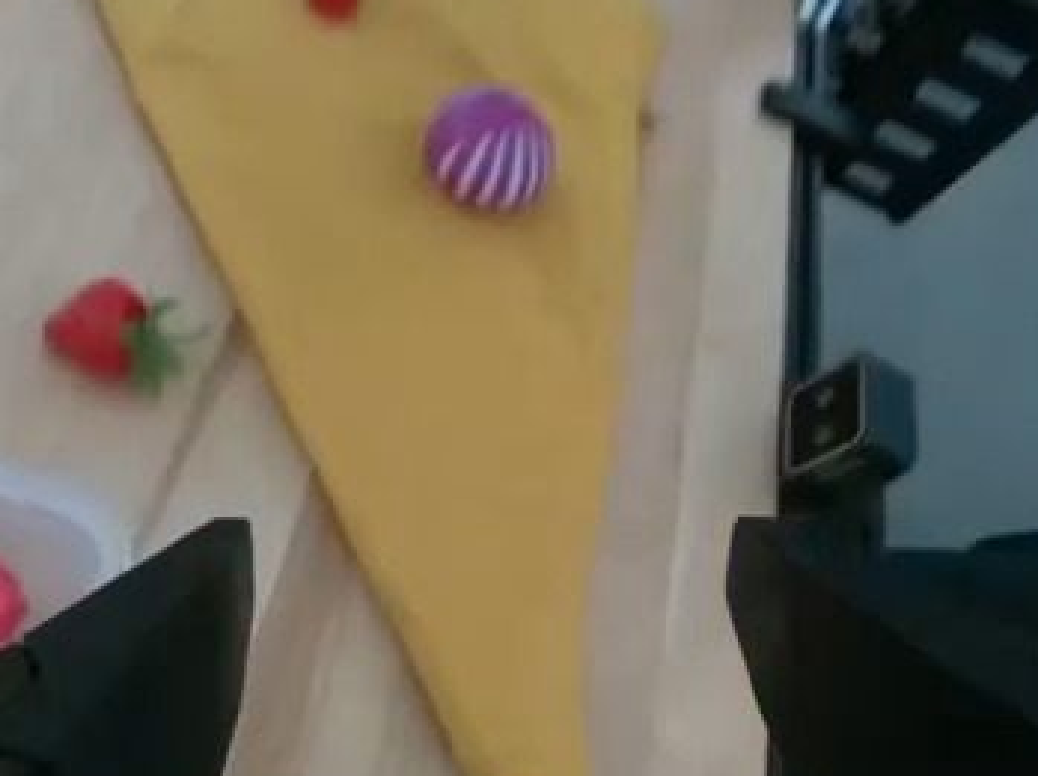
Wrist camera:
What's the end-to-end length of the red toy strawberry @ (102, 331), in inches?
1.7 in
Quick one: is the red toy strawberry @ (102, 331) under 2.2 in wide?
yes
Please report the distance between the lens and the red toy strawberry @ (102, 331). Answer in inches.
12.3 in
